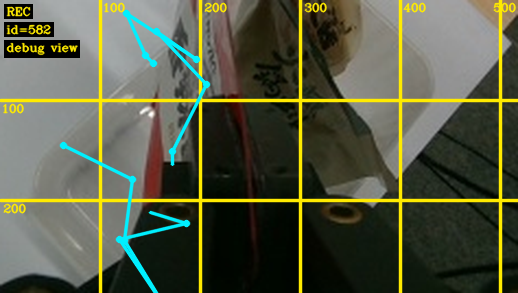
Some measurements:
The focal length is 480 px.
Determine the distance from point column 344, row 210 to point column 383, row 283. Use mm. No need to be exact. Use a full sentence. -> The Euclidean distance from point column 344, row 210 to point column 383, row 283 measures 18 millimeters.
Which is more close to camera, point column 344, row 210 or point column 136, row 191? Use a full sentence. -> Of the two, point column 344, row 210 and point column 136, row 191, the one nearest the camera is point column 344, row 210.
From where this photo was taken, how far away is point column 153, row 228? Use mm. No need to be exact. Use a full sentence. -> As far as I can tell, point column 153, row 228 is 70 millimeters from the camera.
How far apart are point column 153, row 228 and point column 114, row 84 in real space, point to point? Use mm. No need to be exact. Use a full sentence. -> Point column 114, row 84 lies at a distance from point column 153, row 228 of about 299 millimeters.
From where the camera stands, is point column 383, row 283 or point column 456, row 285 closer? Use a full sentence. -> Of point column 456, row 285 and point column 383, row 283, the one nearer the lens is point column 383, row 283.
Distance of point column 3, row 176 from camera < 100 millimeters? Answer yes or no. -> no
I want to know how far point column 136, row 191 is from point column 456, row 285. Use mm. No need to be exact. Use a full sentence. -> The actual distance between point column 136, row 191 and point column 456, row 285 is close to 981 millimeters.
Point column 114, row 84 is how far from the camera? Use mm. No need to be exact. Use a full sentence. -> From where the picture was taken, point column 114, row 84 is about 348 millimeters away.
